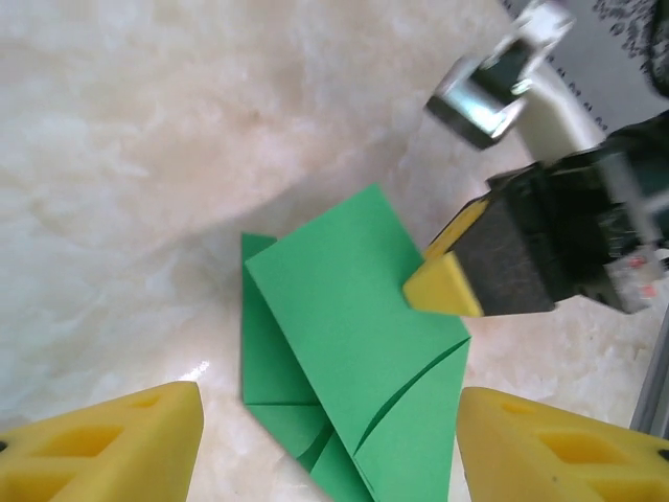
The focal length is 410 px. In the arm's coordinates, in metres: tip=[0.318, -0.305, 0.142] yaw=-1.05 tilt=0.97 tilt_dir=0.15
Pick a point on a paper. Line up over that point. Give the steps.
Paper: at (382, 363)
Where the gripper would land: (207, 422)
Error right in the picture ≈ 0.071 m
Error up in the picture ≈ 0.028 m
Picture right, in the arm's axes = (cos(yaw), sin(yaw)) = (cos(-1.05), sin(-1.05)) = (0.498, -0.867)
Picture up, in the arm's axes = (-sin(yaw), cos(yaw)) = (0.867, 0.498)
Move = error right × picture right + error up × picture up = 0.071 × (0.498, -0.867) + 0.028 × (0.867, 0.498) = (0.060, -0.048) m
Target = tip + move = (0.318, -0.305) + (0.060, -0.048) = (0.378, -0.353) m
Length of the move = √(0.060² + (-0.048)²) = 0.077 m
Lined up already (within 0.02 m)? 0.077 ≥ 0.02, so no
